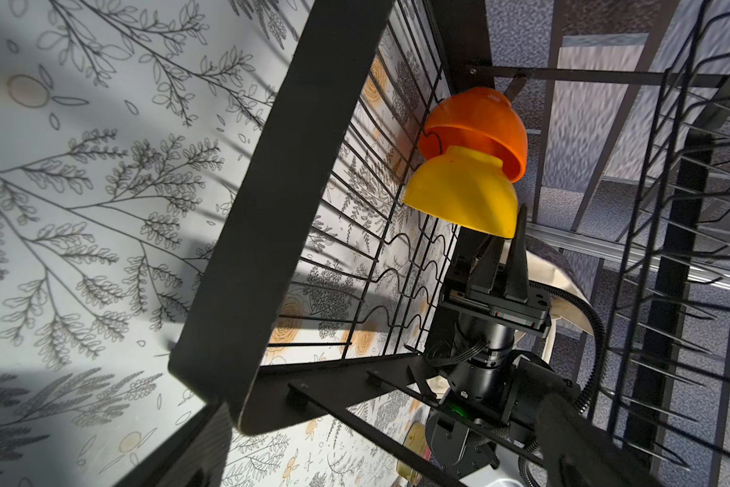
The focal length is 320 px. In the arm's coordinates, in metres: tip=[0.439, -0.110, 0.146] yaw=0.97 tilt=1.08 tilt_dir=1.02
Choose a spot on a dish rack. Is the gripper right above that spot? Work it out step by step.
Dish rack: at (267, 196)
Spot straight below the gripper: (244, 340)
Gap right in the picture ≈ 0.035 m
Gap up in the picture ≈ 0.041 m
Picture right, in the arm's axes = (cos(yaw), sin(yaw)) = (cos(0.97), sin(0.97)) = (0.565, 0.825)
Picture up, in the arm's axes = (-sin(yaw), cos(yaw)) = (-0.825, 0.565)
Move = gap right × picture right + gap up × picture up = 0.035 × (0.565, 0.825) + 0.041 × (-0.825, 0.565) = (-0.014, 0.052) m
New position = tip + move = (0.439, -0.110) + (-0.014, 0.052) = (0.425, -0.058) m
Distance to move = √((-0.014)² + 0.052²) = 0.054 m
Lined up (within 0.02 m)? 0.054 ≥ 0.02, so no
